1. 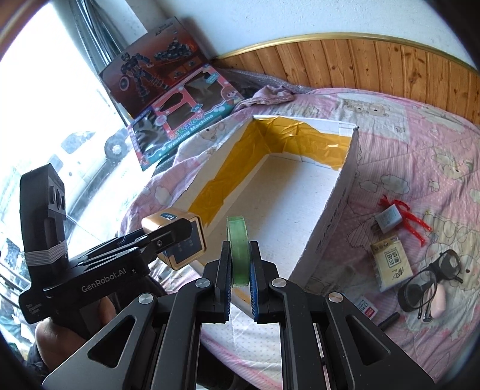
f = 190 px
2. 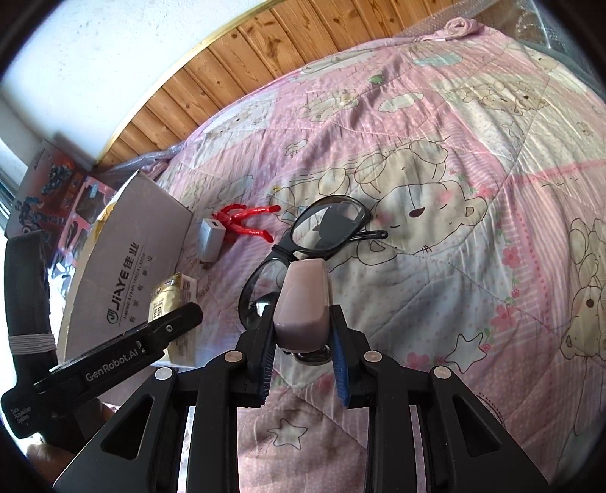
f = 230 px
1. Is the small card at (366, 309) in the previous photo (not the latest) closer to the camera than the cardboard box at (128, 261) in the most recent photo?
Yes.
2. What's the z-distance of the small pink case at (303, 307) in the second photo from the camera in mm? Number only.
106
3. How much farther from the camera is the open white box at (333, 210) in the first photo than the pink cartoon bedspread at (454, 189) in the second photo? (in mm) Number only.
55
